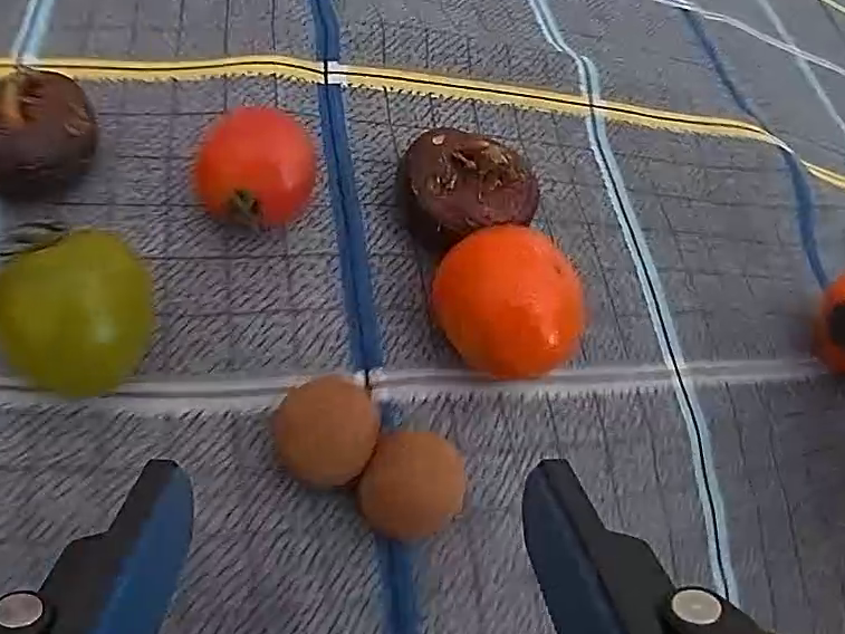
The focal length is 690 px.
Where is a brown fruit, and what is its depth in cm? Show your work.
Position in the image: (325, 423)
Opposite edges: (316, 379), (337, 485)
Apparent size = sqrt((337 - 316)^2 + (485 - 379)^2) = 108 px
Physical size ≈ 2.4 cm
Distance from the camera = focal length * physical size / apparent size = 690 * 2.4 / 108 = 15.3 cm
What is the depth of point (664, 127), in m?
0.264
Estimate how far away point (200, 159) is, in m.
0.173
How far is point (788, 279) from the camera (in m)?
0.243
